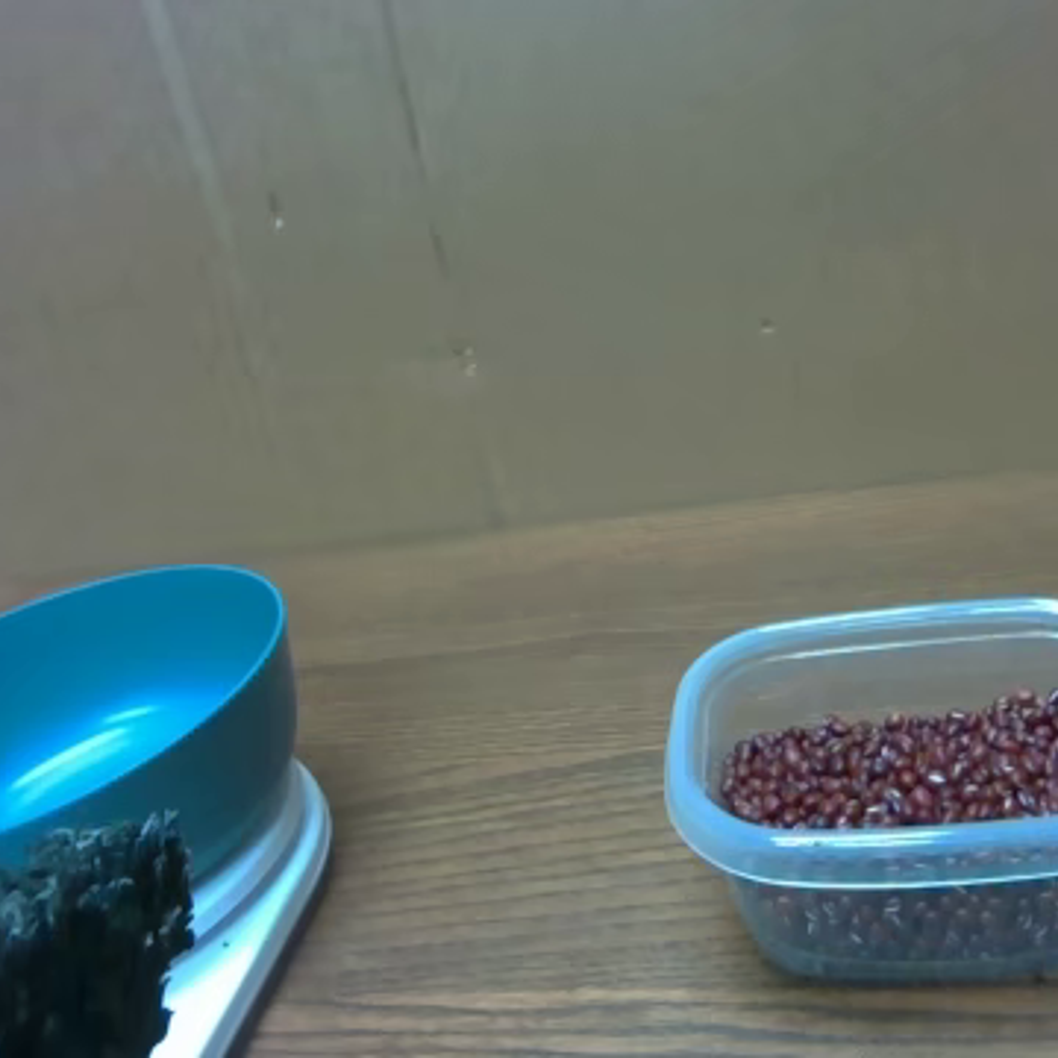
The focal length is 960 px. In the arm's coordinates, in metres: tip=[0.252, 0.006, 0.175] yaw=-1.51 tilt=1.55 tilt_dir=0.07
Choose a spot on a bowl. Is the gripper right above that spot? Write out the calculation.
Bowl: at (98, 709)
Where the gripper would land: below the picture
Gap right in the picture ≈ -0.263 m
Gap up in the picture ≈ 0.255 m
Picture right, in the arm's axes = (cos(yaw), sin(yaw)) = (cos(-1.51), sin(-1.51)) = (0.061, -0.998)
Picture up, in the arm's axes = (-sin(yaw), cos(yaw)) = (0.998, 0.061)
Move = gap right × picture right + gap up × picture up = -0.263 × (0.061, -0.998) + 0.255 × (0.998, 0.061) = (0.238, 0.278) m
New position = tip + move = (0.252, 0.006) + (0.238, 0.278) = (0.490, 0.284) m
Length of the move = √(0.238² + 0.278²) = 0.366 m
Lined up (within 0.02 m)? 0.366 ≥ 0.02, so no
